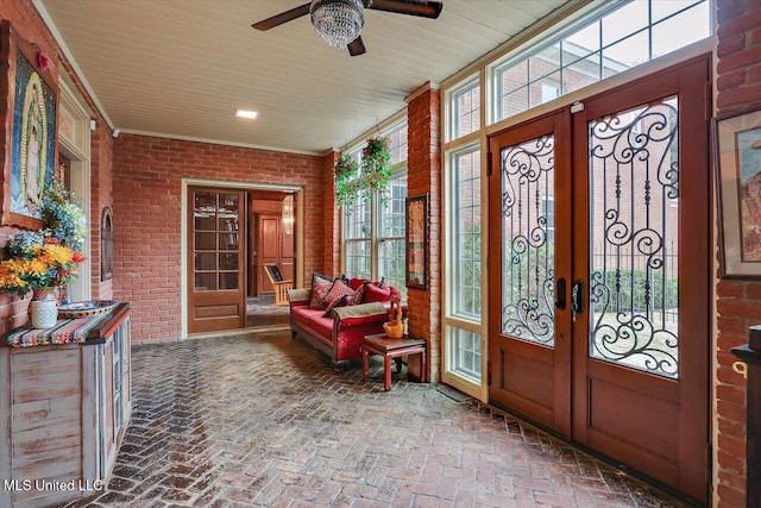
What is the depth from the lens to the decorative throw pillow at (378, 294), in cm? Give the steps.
Opposite edges: (364, 293), (390, 293)
True size across the line of sight ≈ 32.3 cm
Size in pixels = 390 − 364 = 26 px
Focal length ≈ 380 px
Distance from the camera = focal length × true size ÷ size in pixels = 380 × 32.3 ÷ 26 = 472.1 cm
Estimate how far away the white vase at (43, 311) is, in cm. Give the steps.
Opposite edges: (43, 290), (43, 329)
True size across the line of sight ≈ 21.3 cm
Size in pixels = 329 − 290 = 39 px
Distance from the camera = focal length × true size ÷ size in pixels = 380 × 21.3 ÷ 39 = 207.5 cm
